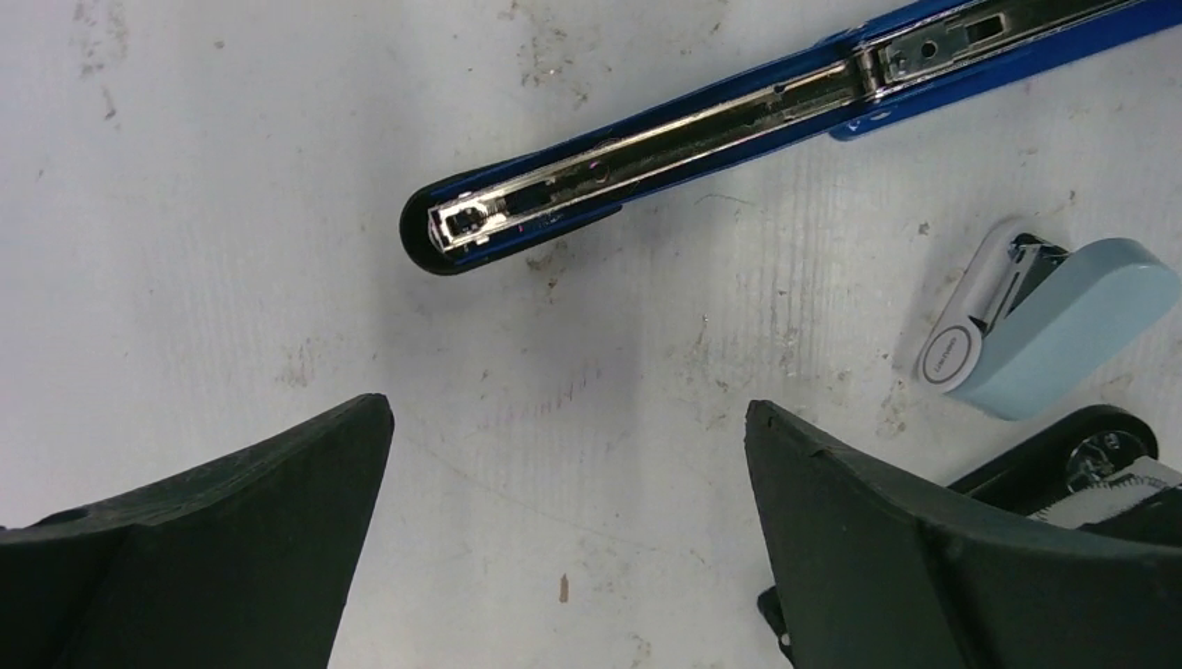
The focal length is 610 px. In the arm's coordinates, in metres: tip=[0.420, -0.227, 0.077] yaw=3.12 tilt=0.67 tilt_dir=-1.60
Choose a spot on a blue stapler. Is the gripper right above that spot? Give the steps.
Blue stapler: pixel (945, 49)
Spot straight below the gripper: (574, 349)
Offset right in the picture ≈ 0.105 m
Offset up in the picture ≈ 0.092 m
Picture right, in the arm's axes = (cos(yaw), sin(yaw)) = (cos(3.12), sin(3.12)) = (-1.000, 0.022)
Picture up, in the arm's axes = (-sin(yaw), cos(yaw)) = (-0.022, -1.000)
Move = offset right * picture right + offset up * picture up = 0.105 * (-1.000, 0.022) + 0.092 * (-0.022, -1.000) = (-0.107, -0.090) m
Goal = tip + move = (0.420, -0.227) + (-0.107, -0.090) = (0.313, -0.317) m
Length of the move = sqrt((-0.107)^2 + (-0.090)^2) = 0.140 m
Lined up (within 0.02 m)? 0.140 >= 0.02, so no
